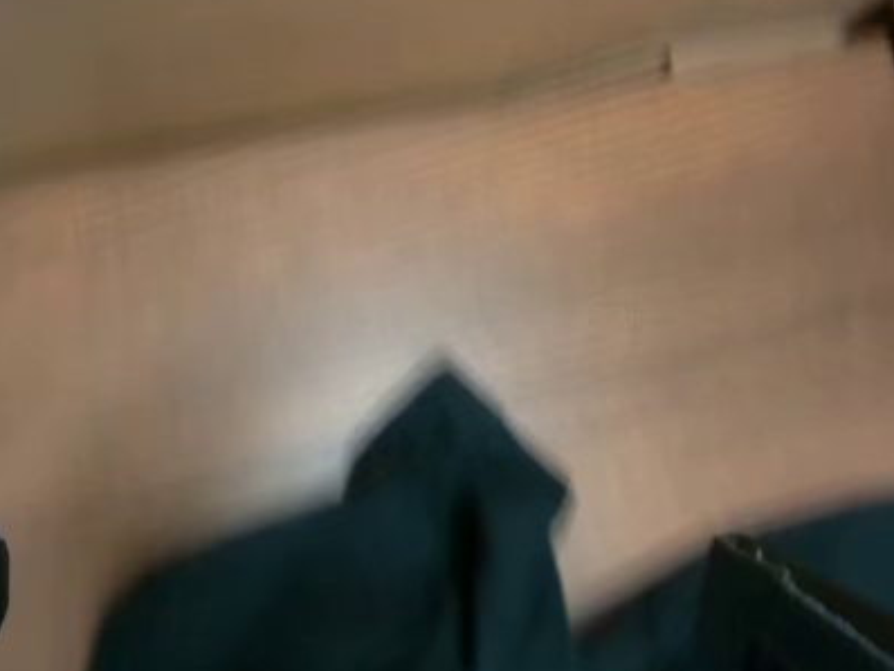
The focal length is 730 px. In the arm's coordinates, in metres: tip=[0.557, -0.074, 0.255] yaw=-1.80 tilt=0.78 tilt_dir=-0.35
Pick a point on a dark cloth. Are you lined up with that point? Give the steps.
Dark cloth: pixel (387, 602)
Going straight down, the gripper lands at: (291, 548)
Error right in the image ≈ 0.043 m
Error up in the image ≈ -0.023 m
Image right, in the arm's axes = (cos(yaw), sin(yaw)) = (cos(-1.80), sin(-1.80)) = (-0.227, -0.974)
Image up, in the arm's axes = (-sin(yaw), cos(yaw)) = (0.974, -0.227)
Move = error right × image right + error up × image up = 0.043 × (-0.227, -0.974) + (-0.023) × (0.974, -0.227) = (-0.032, -0.037) m
New position = tip + move = (0.557, -0.074) + (-0.032, -0.037) = (0.525, -0.111) m
Length of the move = √((-0.032)² + (-0.037)²) = 0.049 m
Lined up (within 0.02 m)? 0.049 ≥ 0.02, so no
